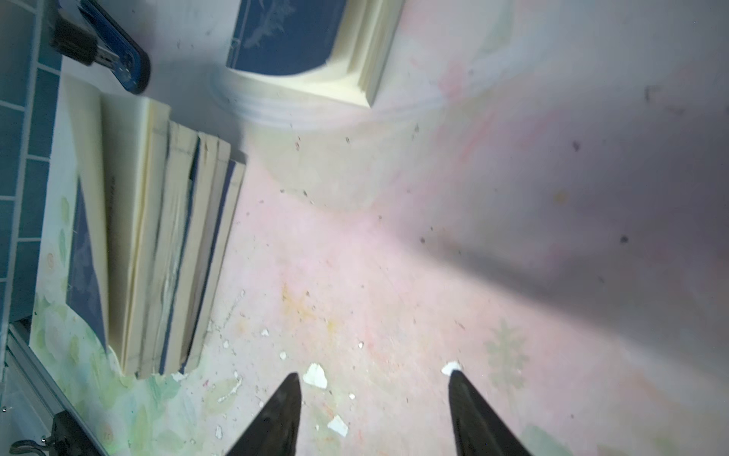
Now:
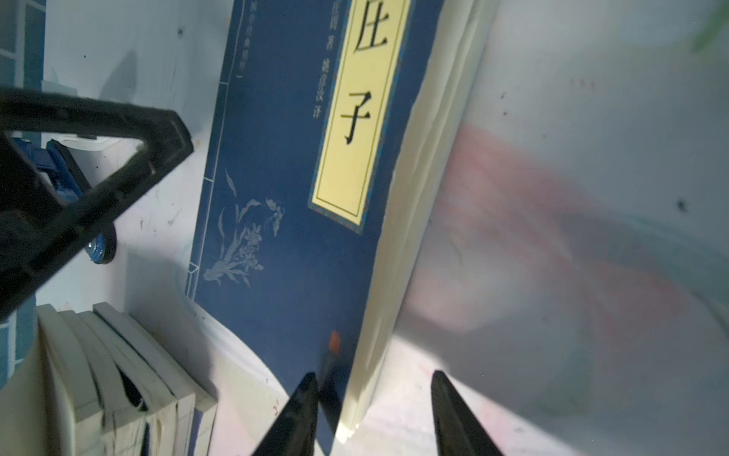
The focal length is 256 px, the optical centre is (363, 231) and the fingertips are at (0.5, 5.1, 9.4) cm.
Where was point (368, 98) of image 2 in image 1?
out of view
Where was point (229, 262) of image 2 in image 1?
[268, 24]
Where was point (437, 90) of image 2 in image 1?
out of view
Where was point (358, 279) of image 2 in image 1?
out of view
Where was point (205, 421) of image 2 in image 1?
[236, 175]
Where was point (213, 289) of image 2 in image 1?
[252, 52]
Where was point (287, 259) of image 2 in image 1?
out of view
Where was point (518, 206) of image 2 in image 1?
out of view
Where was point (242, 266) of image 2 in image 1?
[279, 19]
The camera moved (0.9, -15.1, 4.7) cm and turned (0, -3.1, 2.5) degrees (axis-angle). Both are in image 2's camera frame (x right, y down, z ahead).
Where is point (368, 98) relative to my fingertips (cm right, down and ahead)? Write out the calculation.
In image 1: out of view, so can't triangulate
Estimated depth ≈ 9.5 cm
Right of the camera ≈ 0.2 cm
Down from the camera ≈ -4.6 cm
From the fingertips = (right, down, depth) − fingertips = (0.2, -4.6, 9.5) − (0.5, 5.1, 9.4) = (-0.3, -9.7, 0.1) cm
Is that point where the fingertips would close? no
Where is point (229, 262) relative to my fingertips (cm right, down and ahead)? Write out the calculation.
In image 1: (268, 24)
Lens distortion: small, but non-square pixels can throw off triangulation
Estimated depth ≈ 14.0 cm
Right of the camera = (x − centre x) × depth ÷ focal length = (229 − 363) × 14.0 ÷ 256 = -7.3 cm
Down from the camera = (y − centre y) × depth ÷ focal length = (262 − 231) × 14.0 ÷ 256 = 1.7 cm
From the fingertips = (right, down, depth) − fingertips = (-7.3, 1.7, 14.0) − (0.5, 5.1, 9.4) = (-7.8, -3.4, 4.6) cm
Is that point where the fingertips would close? no
